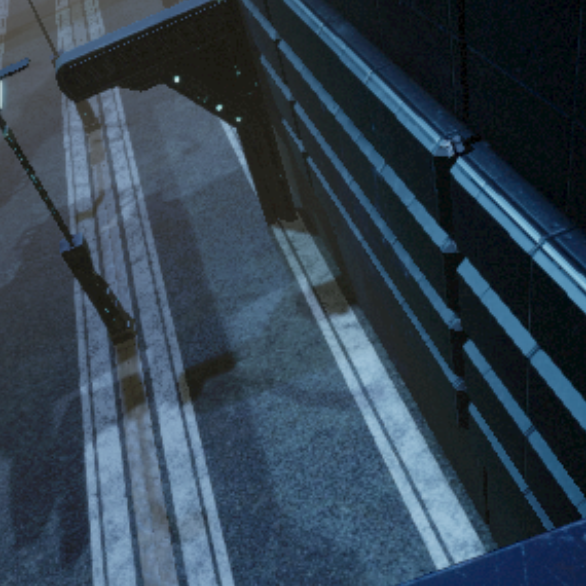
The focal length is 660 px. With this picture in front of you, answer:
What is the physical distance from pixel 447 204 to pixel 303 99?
16.1 ft

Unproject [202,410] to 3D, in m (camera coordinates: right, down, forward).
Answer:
(-1.71, 2.24, 12.02)

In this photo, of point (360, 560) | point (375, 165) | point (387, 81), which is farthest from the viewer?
point (360, 560)

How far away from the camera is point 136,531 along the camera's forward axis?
1030 cm

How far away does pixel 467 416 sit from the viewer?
7415 millimetres

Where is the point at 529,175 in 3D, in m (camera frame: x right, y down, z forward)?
(1.48, -0.69, 4.50)

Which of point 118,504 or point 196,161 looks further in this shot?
point 196,161

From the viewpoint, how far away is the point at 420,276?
7.25 m

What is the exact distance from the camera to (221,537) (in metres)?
9.83

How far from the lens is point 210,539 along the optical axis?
32.3 feet

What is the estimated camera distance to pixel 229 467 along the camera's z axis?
10851 millimetres

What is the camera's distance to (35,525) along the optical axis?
35.6 ft

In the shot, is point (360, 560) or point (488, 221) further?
point (360, 560)

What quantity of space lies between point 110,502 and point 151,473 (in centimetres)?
87

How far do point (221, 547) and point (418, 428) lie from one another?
3.69m

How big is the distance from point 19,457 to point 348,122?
29.2 feet

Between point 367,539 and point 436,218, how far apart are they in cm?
540

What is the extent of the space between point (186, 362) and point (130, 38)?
605 cm

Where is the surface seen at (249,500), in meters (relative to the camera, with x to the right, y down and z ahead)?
(-0.71, 3.40, 10.25)

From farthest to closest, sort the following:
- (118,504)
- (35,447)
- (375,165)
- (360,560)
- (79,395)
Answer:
(79,395) > (35,447) > (118,504) > (360,560) > (375,165)

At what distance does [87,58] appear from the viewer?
12.7 metres

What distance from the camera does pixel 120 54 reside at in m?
12.9
